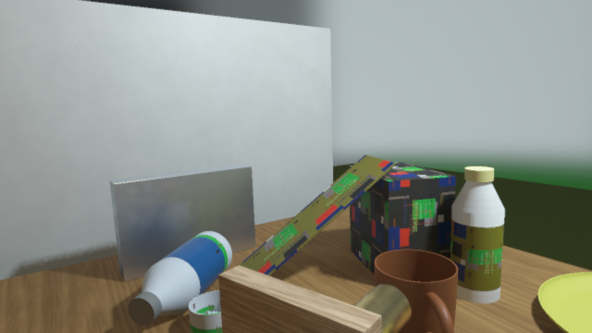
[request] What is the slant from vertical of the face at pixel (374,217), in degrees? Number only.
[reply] 0
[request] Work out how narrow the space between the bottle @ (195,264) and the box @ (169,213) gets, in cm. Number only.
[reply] 2.8
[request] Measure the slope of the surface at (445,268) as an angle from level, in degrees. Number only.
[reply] 89
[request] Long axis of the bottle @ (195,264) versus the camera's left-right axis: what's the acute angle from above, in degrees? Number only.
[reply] 77
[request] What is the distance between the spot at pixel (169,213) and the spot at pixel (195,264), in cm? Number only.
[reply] 12.9
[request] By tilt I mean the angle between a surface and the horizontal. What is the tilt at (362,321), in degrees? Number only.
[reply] 0
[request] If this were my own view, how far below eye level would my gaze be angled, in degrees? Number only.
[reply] 9
